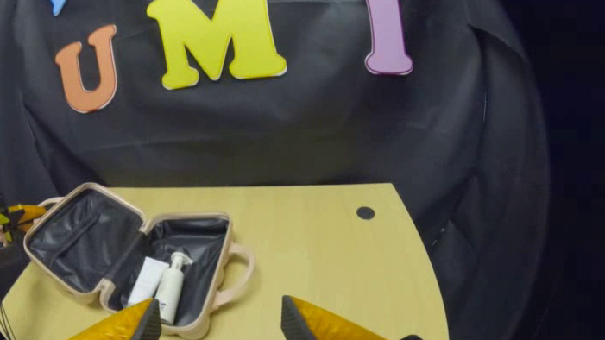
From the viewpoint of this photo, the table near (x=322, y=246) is 63.3 centimeters away.
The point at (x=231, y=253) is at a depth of 57.4 centimeters.
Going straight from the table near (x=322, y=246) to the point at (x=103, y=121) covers 81.2 centimeters.
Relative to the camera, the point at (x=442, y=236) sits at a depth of 101.4 centimeters.
